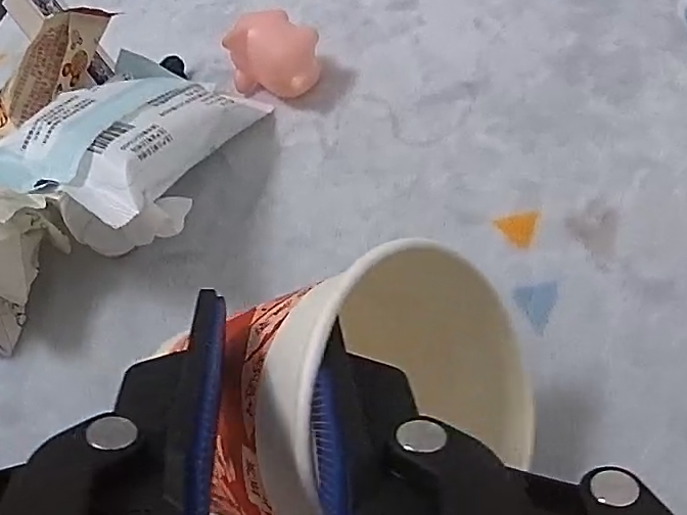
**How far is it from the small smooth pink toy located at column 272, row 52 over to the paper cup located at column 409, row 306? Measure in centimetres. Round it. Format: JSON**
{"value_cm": 15}

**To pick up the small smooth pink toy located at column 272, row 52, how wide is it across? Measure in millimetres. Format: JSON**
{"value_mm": 37}

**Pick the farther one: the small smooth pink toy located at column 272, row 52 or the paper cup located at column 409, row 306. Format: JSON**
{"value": "small smooth pink toy"}

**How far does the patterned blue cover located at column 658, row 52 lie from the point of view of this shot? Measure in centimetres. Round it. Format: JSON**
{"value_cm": 23}

